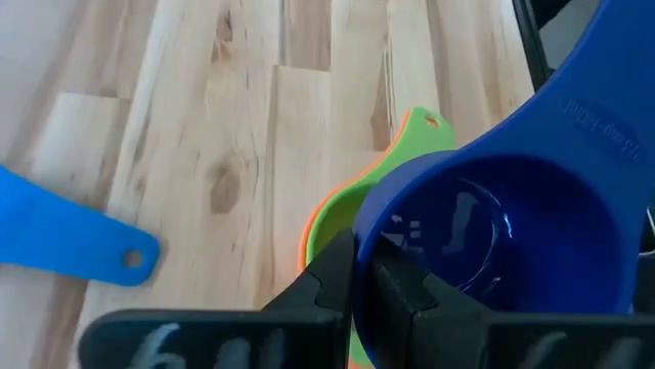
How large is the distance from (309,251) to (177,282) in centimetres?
8.8

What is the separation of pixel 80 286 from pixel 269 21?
0.723ft

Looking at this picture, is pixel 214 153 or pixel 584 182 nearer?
pixel 584 182

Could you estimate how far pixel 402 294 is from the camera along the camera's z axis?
6.5 cm

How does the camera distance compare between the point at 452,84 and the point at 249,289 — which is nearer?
the point at 249,289

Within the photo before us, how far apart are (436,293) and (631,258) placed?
0.232 feet

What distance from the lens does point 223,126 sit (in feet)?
0.729

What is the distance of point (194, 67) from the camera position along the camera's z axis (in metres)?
0.234

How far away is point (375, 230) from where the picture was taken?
0.284ft

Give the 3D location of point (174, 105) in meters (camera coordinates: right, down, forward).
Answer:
(-0.104, -0.055, 0.221)

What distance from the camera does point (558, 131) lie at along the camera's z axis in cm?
8.8

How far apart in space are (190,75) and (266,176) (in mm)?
92

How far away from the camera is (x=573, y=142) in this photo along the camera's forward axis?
0.291 feet

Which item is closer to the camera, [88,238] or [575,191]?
[575,191]

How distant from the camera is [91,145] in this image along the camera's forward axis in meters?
0.201

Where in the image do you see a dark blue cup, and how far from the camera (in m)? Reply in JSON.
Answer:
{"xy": [503, 236], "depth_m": 0.123}

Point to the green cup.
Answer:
(338, 221)

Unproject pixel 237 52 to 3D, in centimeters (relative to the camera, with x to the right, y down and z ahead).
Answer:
(-6.8, -9.9, 24.5)

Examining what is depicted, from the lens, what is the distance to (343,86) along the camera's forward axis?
0.828 feet
